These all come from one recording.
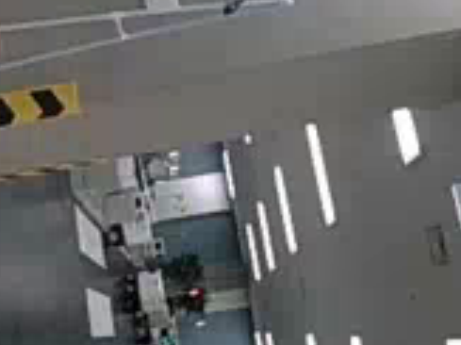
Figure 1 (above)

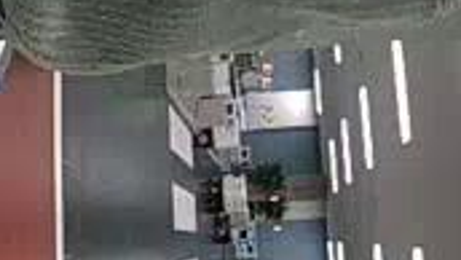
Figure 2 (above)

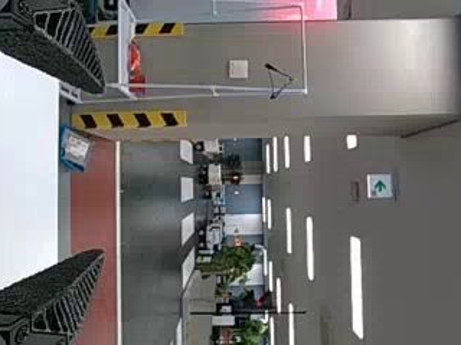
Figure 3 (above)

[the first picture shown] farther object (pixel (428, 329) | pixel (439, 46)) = pixel (428, 329)
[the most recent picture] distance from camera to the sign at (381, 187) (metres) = 3.0
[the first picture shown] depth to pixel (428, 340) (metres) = 4.5
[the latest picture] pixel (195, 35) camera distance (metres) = 2.1
